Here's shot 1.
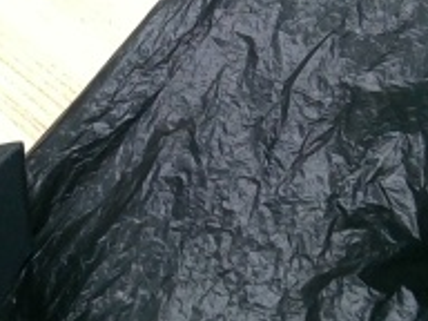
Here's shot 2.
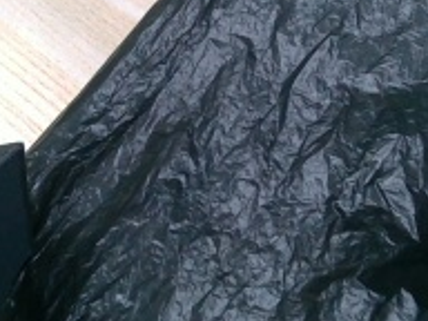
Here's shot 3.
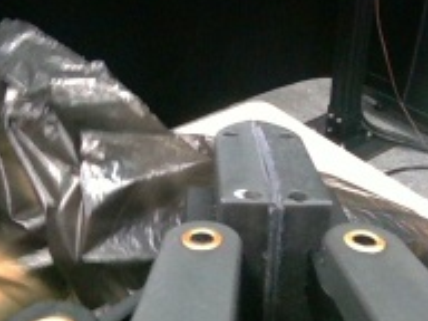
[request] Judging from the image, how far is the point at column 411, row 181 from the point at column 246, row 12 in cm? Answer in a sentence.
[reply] The estimated distance from the point at column 246, row 12 to the point at column 411, row 181 is 76.0 cm.
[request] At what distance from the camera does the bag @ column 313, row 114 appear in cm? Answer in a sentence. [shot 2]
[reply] Relative to the camera, the bag @ column 313, row 114 sits at a depth of 10.9 cm.
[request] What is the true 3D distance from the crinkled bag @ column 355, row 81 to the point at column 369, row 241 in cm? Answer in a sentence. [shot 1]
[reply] The point at column 369, row 241 lies at a distance from the crinkled bag @ column 355, row 81 of about 3.8 cm.
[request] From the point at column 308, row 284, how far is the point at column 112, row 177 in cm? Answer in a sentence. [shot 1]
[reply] The estimated distance from the point at column 112, row 177 to the point at column 308, row 284 is 4.5 cm.
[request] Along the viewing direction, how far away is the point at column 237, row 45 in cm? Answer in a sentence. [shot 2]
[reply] The distance between the lens and the point at column 237, row 45 is 11.7 cm.
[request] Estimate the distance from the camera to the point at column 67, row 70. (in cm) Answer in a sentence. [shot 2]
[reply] From where the picture was taken, the point at column 67, row 70 is about 11.5 cm away.
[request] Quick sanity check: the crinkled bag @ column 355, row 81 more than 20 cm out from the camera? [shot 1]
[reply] no
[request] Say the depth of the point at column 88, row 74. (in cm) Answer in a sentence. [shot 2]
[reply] The picture puts the point at column 88, row 74 at a depth of 11.4 cm.
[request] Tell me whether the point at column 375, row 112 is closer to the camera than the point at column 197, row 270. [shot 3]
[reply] no
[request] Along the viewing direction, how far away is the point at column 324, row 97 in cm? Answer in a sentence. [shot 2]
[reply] Seen from the camera, the point at column 324, row 97 lies at a depth of 11.1 cm.
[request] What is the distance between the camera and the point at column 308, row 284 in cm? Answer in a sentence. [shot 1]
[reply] From where the picture was taken, the point at column 308, row 284 is about 9.4 cm away.
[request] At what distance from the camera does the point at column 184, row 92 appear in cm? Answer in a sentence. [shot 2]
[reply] From the lens, the point at column 184, row 92 is about 11.1 cm away.
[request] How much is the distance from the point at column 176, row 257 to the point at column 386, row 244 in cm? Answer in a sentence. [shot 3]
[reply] The vector from the point at column 176, row 257 to the point at column 386, row 244 has a length of 3.0 cm.
